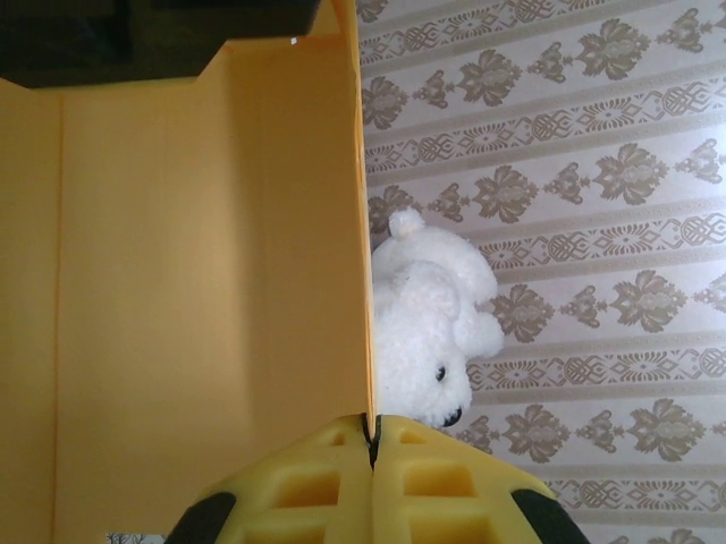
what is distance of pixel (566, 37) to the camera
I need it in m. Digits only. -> 0.503
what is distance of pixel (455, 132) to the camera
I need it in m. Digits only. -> 0.537
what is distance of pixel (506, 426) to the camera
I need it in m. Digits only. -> 0.523
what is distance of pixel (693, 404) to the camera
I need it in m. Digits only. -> 0.471
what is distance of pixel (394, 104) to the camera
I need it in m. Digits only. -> 0.557
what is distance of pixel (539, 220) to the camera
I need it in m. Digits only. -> 0.512
